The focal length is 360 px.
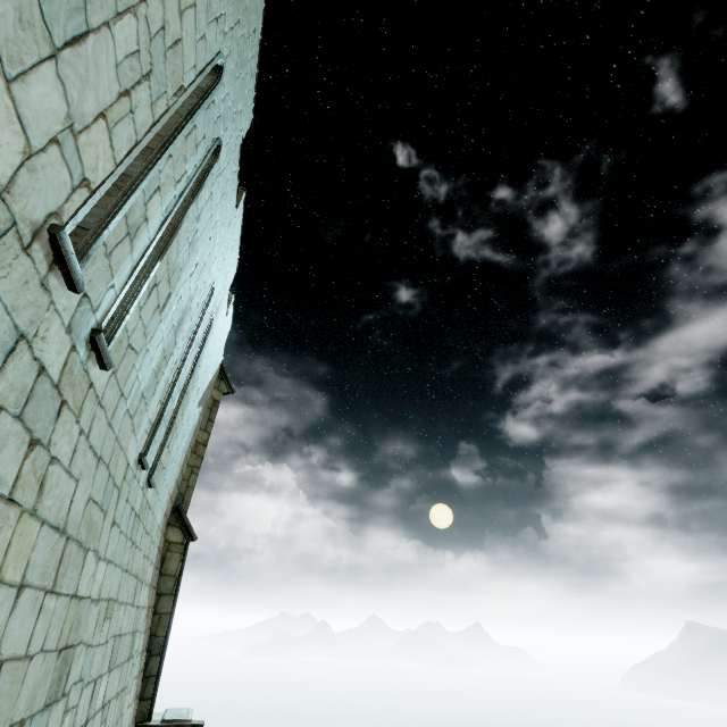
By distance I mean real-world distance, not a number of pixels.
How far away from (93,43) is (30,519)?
277cm

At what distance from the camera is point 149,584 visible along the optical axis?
23.3 ft

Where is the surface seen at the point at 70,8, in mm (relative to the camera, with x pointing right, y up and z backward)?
(-1452, 1762, -1805)

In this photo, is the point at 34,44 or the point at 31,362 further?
the point at 31,362

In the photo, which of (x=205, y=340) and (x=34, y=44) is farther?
(x=205, y=340)

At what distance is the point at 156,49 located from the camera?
272 cm

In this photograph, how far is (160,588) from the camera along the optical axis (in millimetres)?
8266

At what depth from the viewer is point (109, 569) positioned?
4.09 meters

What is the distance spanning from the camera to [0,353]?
174cm

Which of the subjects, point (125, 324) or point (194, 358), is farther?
point (194, 358)

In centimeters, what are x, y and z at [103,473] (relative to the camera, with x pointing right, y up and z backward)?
(-250, -106, -350)

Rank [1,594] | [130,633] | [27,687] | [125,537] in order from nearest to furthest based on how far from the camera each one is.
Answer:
[1,594]
[27,687]
[125,537]
[130,633]

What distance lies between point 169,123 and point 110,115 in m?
1.34

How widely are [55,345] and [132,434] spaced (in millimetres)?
2554

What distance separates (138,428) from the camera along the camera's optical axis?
4.61m

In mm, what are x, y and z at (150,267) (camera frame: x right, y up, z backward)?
(-2170, 978, -3703)

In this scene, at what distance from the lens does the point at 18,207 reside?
174 cm

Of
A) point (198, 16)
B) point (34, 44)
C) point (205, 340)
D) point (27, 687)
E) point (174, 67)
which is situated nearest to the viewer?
point (34, 44)

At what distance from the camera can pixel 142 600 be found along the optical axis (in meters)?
6.55

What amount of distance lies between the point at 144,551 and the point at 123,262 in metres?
5.43

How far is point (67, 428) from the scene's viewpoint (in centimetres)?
257

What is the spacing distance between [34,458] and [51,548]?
835mm

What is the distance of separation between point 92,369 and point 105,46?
7.13ft
